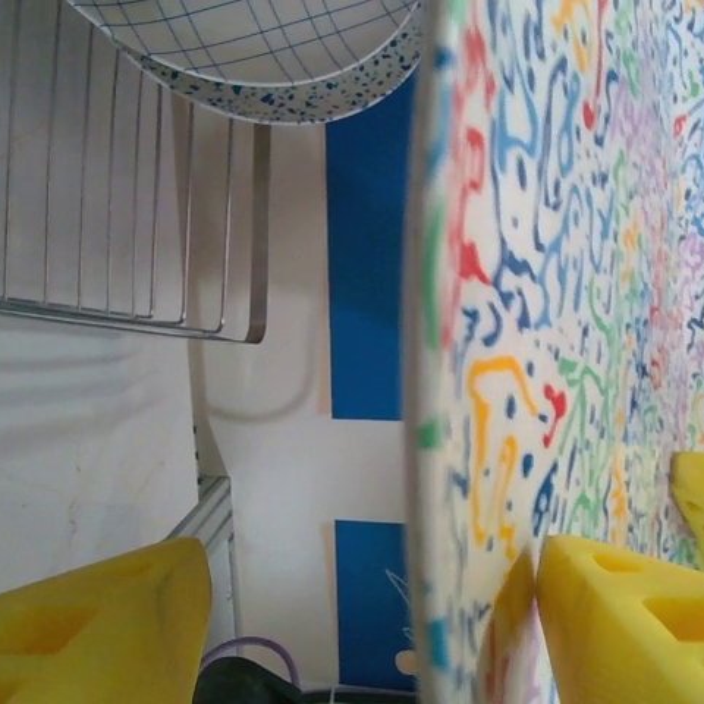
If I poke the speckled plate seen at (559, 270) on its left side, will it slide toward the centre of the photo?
no
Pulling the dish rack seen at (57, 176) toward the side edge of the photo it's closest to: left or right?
left
